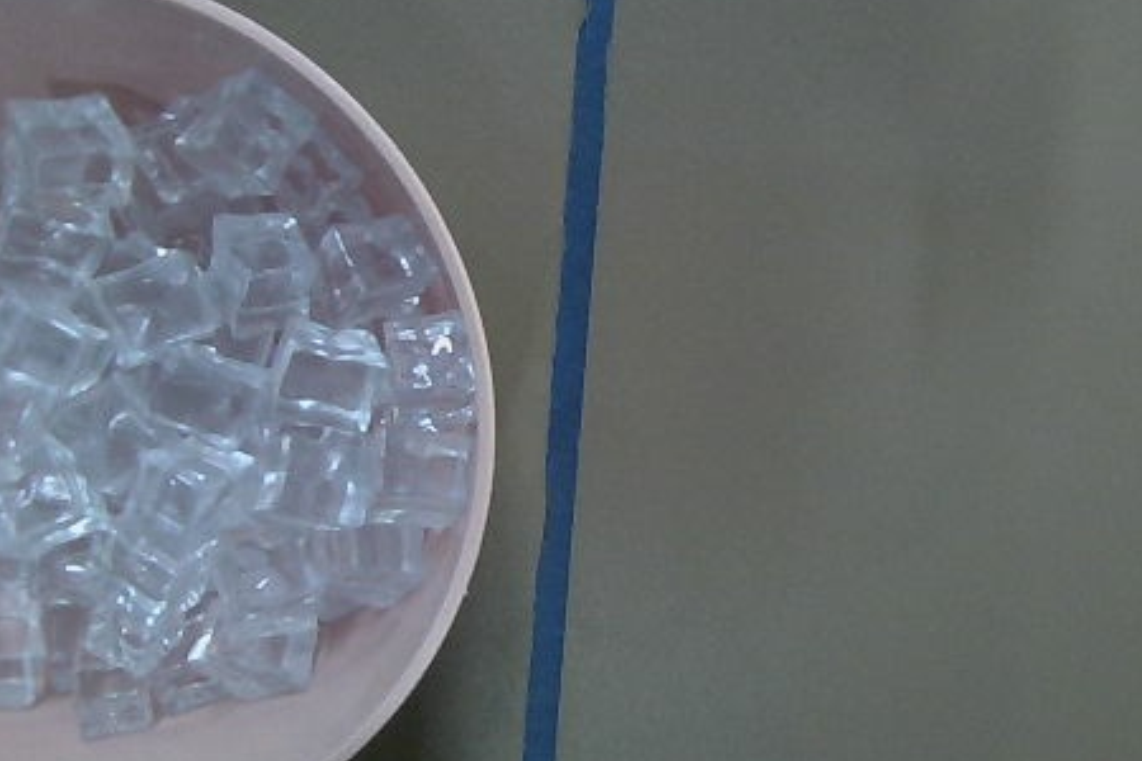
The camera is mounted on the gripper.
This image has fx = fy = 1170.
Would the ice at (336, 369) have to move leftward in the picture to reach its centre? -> No.
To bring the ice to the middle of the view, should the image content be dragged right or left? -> Right.
